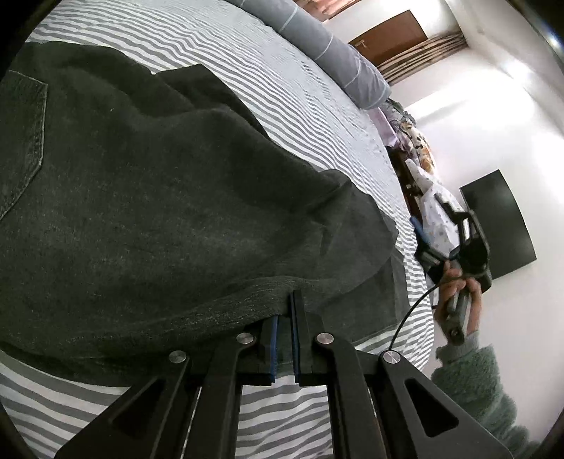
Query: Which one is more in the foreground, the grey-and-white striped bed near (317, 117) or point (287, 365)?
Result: point (287, 365)
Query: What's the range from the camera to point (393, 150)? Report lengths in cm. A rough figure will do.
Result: 182
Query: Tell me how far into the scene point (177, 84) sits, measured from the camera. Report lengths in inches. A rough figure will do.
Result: 5
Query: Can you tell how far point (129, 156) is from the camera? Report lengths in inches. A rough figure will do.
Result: 4
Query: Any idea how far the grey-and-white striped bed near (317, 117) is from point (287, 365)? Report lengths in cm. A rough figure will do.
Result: 41
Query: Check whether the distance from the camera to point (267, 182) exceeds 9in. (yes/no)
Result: No.
